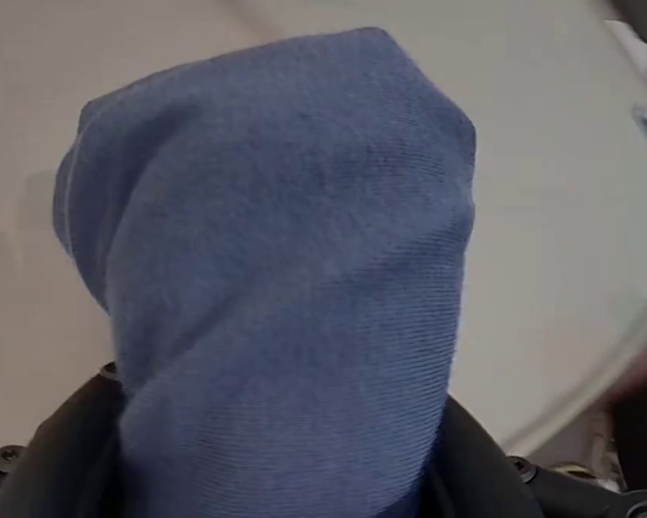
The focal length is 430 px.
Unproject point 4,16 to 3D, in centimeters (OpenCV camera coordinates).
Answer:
(-18.2, -13.0, 17.4)

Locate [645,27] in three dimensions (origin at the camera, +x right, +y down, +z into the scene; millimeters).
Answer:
(505, -310, 482)

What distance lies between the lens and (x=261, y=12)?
235 mm

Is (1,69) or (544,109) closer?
(1,69)

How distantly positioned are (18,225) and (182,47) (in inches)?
5.13

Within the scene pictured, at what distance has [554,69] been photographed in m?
0.34

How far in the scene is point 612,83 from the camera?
1.239 ft

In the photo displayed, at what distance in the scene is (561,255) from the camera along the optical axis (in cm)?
28.2

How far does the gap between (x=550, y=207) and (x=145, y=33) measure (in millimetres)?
290

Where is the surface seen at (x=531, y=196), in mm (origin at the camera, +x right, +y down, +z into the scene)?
(145, -37, 282)

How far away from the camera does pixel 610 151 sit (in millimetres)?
338

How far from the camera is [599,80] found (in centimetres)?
36.7

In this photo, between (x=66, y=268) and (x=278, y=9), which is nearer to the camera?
(x=66, y=268)

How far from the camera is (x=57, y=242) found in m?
0.17

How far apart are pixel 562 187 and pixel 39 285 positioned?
1.108 feet

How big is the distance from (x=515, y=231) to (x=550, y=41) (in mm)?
220

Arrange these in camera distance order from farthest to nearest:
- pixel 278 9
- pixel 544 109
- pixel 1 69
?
pixel 544 109 > pixel 278 9 > pixel 1 69

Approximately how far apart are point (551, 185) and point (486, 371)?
0.15 meters

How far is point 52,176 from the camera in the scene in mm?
175

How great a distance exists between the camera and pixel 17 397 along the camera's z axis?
0.504ft

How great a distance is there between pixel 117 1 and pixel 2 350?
0.20 meters

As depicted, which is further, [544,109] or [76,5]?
[544,109]

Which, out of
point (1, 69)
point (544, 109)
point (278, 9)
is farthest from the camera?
point (544, 109)
